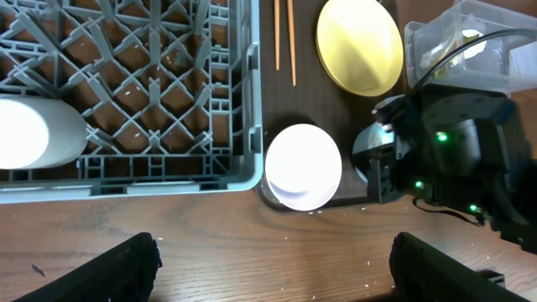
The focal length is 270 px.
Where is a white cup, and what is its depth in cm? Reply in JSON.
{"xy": [44, 141], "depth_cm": 22.6}
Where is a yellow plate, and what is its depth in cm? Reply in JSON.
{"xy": [358, 38], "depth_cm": 48.4}
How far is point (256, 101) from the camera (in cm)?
30.4
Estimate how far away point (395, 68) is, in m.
0.497
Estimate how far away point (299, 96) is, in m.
0.434
